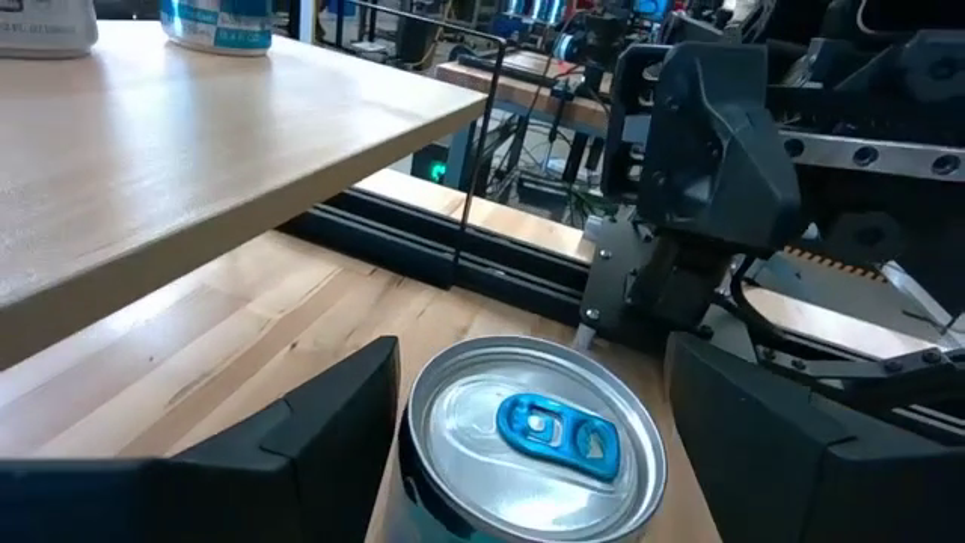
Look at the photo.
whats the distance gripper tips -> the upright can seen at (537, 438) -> 2.1 centimeters
